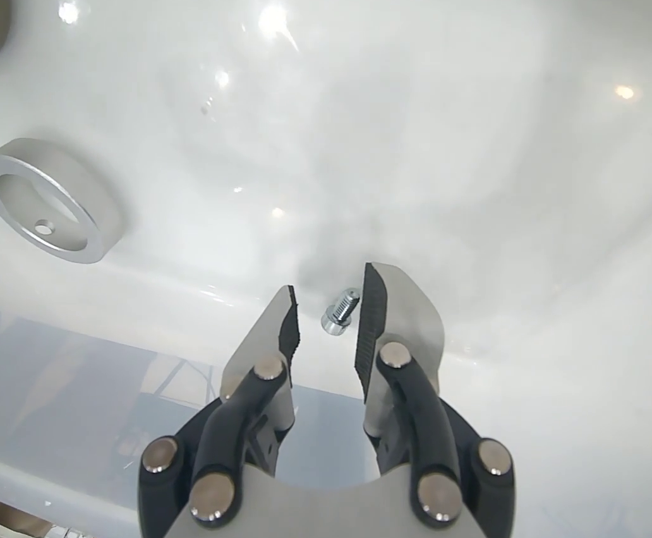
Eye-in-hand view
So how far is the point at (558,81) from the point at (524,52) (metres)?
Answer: My estimate is 0.011 metres.
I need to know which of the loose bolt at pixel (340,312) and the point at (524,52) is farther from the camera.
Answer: The loose bolt at pixel (340,312) is deeper.
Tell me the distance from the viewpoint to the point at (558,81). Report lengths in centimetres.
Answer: Looks like 6.4 centimetres.
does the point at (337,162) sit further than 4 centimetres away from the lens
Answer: yes
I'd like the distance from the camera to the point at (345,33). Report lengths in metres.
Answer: About 0.068 metres from the camera.
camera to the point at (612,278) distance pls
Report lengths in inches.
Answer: Its depth is about 3.9 inches.
